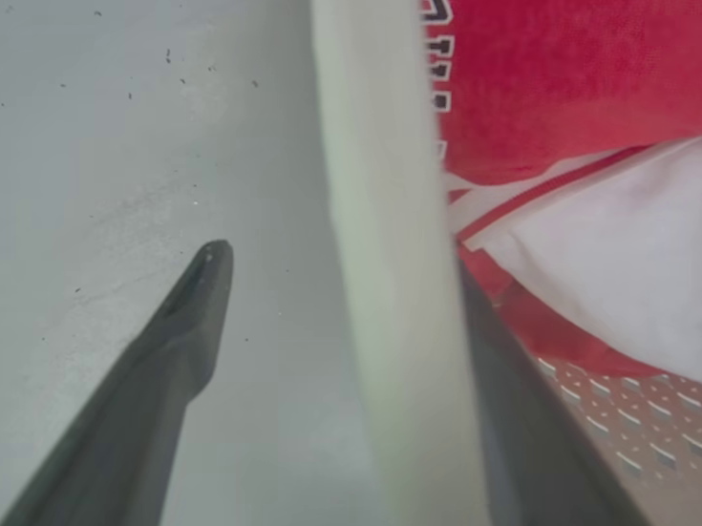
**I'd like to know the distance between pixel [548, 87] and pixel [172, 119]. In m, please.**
0.157 m

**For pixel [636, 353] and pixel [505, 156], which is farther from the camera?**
Pixel [636, 353]

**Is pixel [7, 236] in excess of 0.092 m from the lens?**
Yep

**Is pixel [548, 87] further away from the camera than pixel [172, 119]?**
Nope

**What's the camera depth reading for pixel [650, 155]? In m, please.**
0.140 m

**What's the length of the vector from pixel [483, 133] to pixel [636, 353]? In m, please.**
0.097 m

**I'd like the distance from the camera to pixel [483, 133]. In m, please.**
0.143 m

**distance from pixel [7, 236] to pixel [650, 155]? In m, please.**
0.261 m

